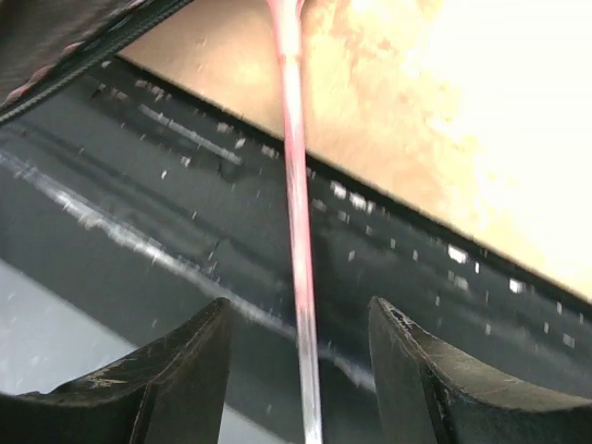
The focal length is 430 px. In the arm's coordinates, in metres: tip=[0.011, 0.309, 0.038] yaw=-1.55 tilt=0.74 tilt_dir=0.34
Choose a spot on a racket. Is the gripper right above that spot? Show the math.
Racket: at (293, 152)
Spot straight below the gripper: (313, 293)
Error right in the image ≈ -0.008 m
Error up in the image ≈ 0.054 m
Image right, in the arm's axes = (cos(yaw), sin(yaw)) = (cos(-1.55), sin(-1.55)) = (0.021, -1.000)
Image up, in the arm's axes = (-sin(yaw), cos(yaw)) = (1.000, 0.021)
Move = error right * image right + error up * image up = -0.008 * (0.021, -1.000) + 0.054 * (1.000, 0.021) = (0.054, 0.009) m
Target = tip + move = (0.011, 0.309) + (0.054, 0.009) = (0.065, 0.318) m
Distance to move = sqrt(0.054^2 + 0.009^2) = 0.055 m
Lined up (within 0.02 m)? 0.055 >= 0.02, so no
